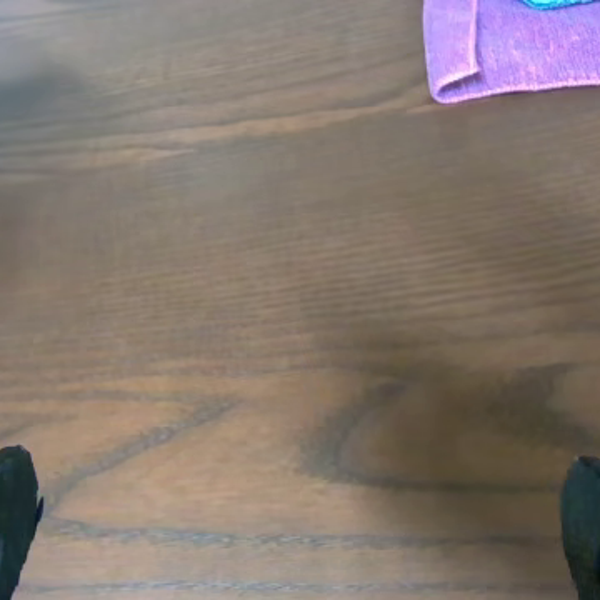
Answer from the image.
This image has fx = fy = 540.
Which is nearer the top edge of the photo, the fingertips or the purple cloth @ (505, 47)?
The purple cloth @ (505, 47) is nearer the top of the photo than the fingertips.

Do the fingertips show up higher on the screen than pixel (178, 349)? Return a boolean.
False.

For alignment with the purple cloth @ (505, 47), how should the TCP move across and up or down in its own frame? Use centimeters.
It's 13.5cm right and 7.4cm up in the gripper's frame.

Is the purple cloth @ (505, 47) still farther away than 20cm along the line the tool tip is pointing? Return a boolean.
True

